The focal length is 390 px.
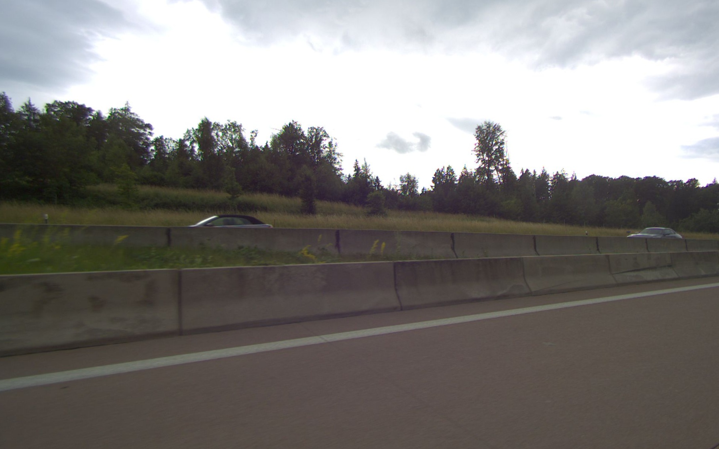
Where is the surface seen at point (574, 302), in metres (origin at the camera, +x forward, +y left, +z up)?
(7.45, -4.12, -1.44)

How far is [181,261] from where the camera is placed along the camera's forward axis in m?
6.00

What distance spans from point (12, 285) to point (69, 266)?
0.88 metres

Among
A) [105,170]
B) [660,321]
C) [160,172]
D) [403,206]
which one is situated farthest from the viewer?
[403,206]

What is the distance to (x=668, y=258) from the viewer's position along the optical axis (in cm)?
1233

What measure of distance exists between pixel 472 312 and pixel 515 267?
277 centimetres

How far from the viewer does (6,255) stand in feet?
16.9

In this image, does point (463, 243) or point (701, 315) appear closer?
point (701, 315)

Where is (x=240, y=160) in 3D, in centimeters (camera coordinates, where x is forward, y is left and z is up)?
(5386, 1621, 838)

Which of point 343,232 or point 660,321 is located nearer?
point 660,321

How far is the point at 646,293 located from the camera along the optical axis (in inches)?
342

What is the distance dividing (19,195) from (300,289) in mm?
37930

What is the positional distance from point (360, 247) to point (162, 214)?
80.7 feet

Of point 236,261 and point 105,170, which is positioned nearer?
point 236,261

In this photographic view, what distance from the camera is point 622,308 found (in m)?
7.01

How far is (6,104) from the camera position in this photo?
33236 mm

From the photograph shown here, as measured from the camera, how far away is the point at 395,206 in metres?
62.2

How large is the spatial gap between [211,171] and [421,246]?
170 feet

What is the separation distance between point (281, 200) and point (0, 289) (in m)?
40.3

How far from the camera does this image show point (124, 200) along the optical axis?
104 ft

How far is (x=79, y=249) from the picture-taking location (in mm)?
6093

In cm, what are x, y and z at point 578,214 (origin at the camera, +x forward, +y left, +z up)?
(7695, -4329, 195)

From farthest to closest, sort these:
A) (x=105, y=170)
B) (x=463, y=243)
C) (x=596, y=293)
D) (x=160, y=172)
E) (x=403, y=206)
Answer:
(x=403, y=206), (x=160, y=172), (x=105, y=170), (x=463, y=243), (x=596, y=293)
